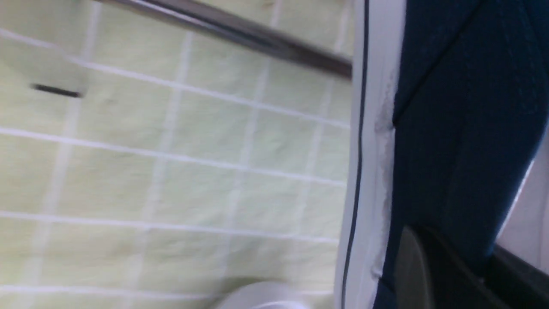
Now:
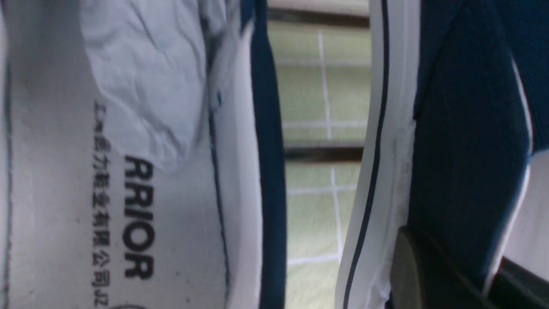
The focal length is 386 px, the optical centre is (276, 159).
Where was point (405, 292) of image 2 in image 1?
on the gripper
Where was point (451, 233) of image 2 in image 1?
on the gripper
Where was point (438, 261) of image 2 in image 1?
on the gripper
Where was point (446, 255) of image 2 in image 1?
on the gripper
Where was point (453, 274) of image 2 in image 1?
on the gripper
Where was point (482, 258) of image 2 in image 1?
on the gripper
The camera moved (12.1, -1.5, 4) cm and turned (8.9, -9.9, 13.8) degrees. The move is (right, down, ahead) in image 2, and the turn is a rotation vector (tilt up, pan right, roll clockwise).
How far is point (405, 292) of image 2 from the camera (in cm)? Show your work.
In image 1: it moves with the camera, so can't triangulate
Depth ≈ 10.0 cm
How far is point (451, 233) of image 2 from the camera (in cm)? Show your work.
In image 1: it moves with the camera, so can't triangulate
Depth ≈ 9.8 cm
